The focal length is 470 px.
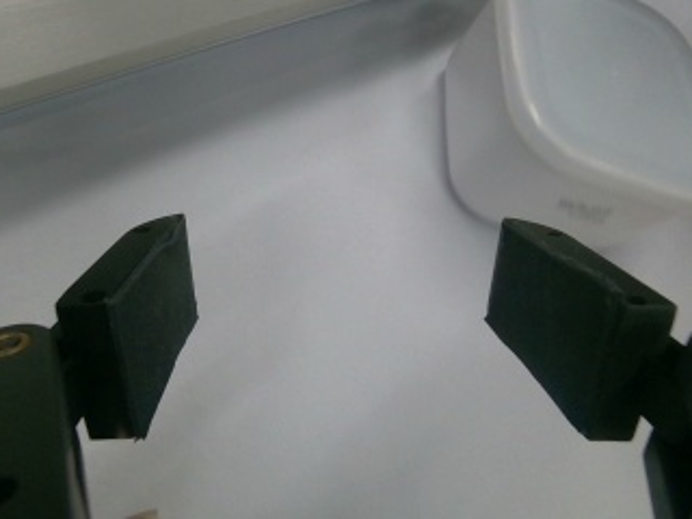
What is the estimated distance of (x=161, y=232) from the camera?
0.308ft

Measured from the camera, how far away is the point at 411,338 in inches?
7.95

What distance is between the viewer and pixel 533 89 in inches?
7.57

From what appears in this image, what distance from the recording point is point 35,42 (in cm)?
17.3

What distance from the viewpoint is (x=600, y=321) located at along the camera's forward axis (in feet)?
0.27

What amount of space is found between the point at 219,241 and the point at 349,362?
0.232 ft

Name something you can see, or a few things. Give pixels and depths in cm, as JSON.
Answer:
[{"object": "container", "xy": [591, 120], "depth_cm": 19.9}]

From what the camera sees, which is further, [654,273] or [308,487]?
[654,273]

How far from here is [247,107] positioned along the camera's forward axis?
21.7 cm

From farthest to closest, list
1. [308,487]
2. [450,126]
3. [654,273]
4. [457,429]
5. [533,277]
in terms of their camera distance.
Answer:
1. [654,273]
2. [450,126]
3. [457,429]
4. [308,487]
5. [533,277]

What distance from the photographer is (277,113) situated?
22.2cm

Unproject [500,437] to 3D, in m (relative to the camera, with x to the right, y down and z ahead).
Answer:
(0.064, 0.074, 0.200)

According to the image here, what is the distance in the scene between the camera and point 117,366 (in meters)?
0.07

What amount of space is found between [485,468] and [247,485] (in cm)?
9.6

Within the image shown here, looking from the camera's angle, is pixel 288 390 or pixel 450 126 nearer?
pixel 288 390

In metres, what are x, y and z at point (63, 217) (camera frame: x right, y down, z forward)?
(-0.104, -0.016, 0.165)

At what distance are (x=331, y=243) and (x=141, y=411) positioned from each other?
13.4 centimetres
